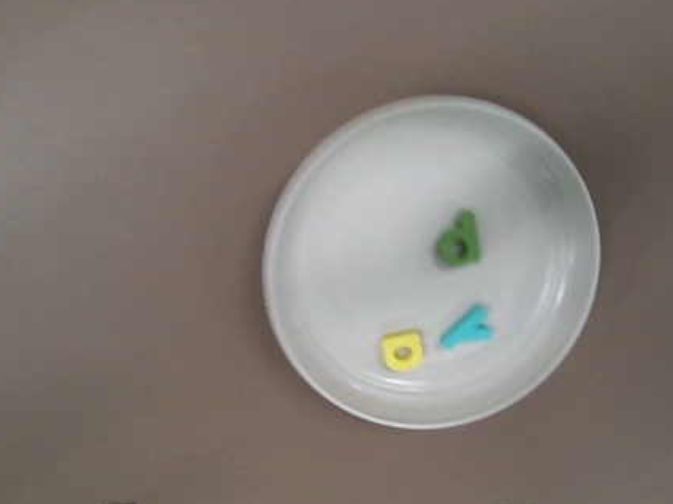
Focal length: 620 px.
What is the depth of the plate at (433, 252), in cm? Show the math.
Physical span ≈ 19.7 cm
Edges: (310, 383), (552, 141)
Span in the image = sqrt((552 - 310)^2 + (383 - 141)^2) = 342 px
Depth = focal length * physical span / span in the image = 620 * 19.7 / 342 = 35.7 cm
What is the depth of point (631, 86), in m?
0.358
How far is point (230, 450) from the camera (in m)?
0.408
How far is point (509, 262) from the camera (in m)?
0.380
